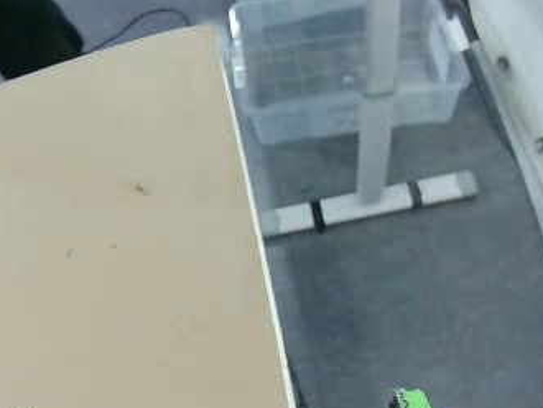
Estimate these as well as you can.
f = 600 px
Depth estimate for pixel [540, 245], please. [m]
1.385 meters
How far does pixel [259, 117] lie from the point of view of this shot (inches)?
56.5 inches
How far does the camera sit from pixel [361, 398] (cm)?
123.7 centimeters
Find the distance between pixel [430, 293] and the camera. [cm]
134.4 centimeters
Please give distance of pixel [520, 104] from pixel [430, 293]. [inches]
24.6 inches
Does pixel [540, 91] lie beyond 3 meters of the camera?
Nope
